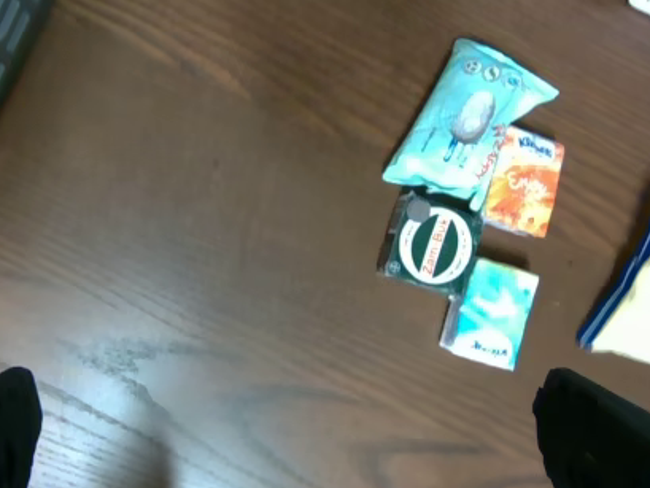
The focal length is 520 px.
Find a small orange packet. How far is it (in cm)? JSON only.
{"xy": [528, 167], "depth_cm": 38.0}
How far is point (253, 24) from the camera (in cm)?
38.8
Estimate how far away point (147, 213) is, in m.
0.378
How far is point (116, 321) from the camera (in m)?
0.376
